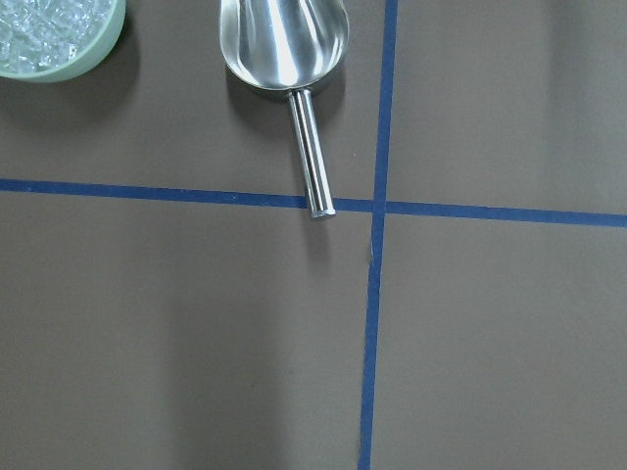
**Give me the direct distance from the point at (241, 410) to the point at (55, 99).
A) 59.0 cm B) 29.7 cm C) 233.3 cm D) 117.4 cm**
B) 29.7 cm

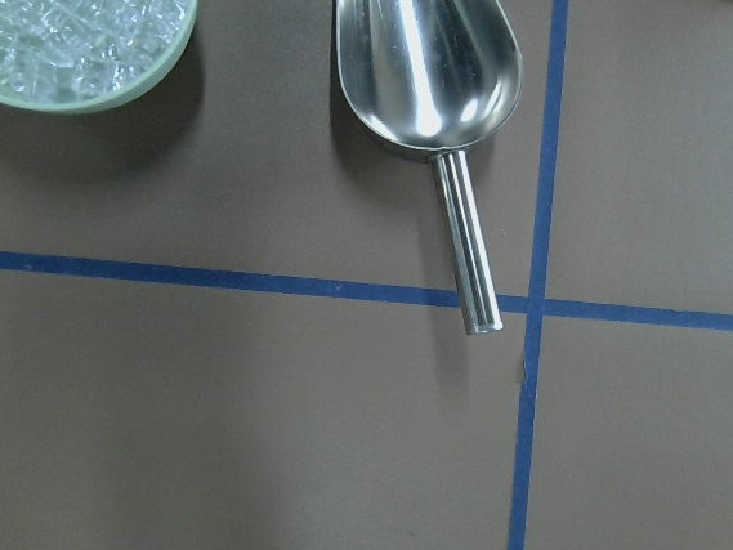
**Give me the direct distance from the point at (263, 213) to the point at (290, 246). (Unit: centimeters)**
2.4 cm

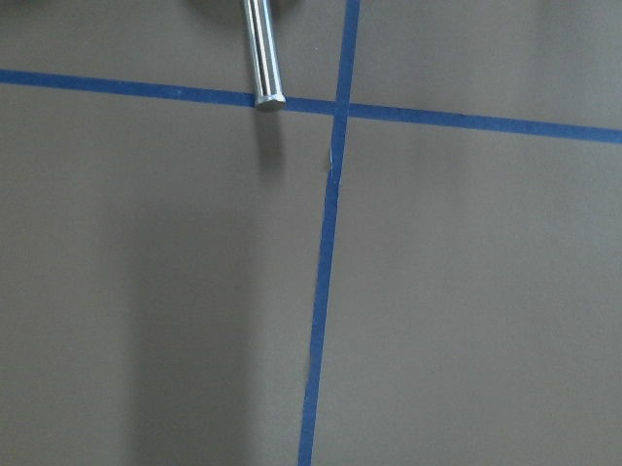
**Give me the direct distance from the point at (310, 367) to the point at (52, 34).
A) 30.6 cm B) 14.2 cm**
A) 30.6 cm

